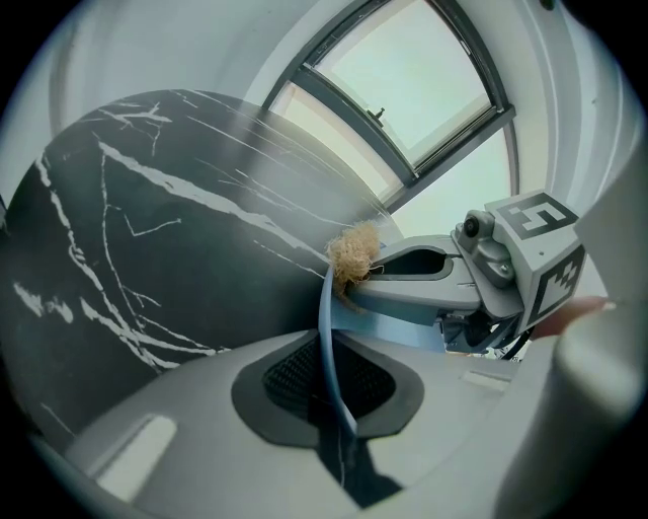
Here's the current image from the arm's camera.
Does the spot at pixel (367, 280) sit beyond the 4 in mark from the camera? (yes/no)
yes

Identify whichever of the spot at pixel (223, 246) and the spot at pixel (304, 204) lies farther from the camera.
the spot at pixel (304, 204)

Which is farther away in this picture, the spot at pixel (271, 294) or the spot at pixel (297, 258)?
Looks like the spot at pixel (297, 258).

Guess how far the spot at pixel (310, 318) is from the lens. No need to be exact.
I'd say 5 in.

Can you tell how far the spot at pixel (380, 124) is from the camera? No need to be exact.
24 in from the camera.

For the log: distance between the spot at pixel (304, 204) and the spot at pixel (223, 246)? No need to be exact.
Around 5 in.

